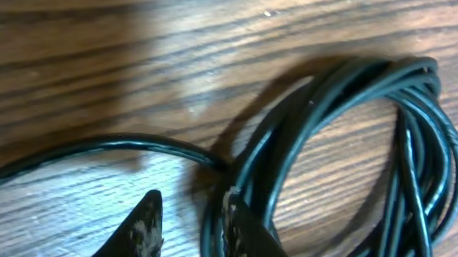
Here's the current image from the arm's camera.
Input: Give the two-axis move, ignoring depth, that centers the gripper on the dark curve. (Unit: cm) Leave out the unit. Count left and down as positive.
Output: (-5.9, -2.7)
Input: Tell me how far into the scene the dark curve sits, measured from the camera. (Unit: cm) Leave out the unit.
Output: 11.4
